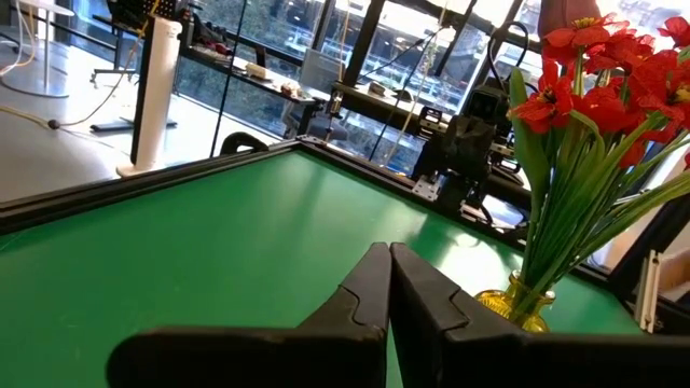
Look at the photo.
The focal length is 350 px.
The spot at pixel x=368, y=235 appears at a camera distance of 55.5 cm.
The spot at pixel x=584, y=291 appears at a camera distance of 66.0 cm.
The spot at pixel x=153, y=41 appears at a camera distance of 185.6 cm.
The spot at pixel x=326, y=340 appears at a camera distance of 3.5 cm.
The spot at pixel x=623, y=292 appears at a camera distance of 67.6 cm.
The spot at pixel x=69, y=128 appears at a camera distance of 236.3 cm.
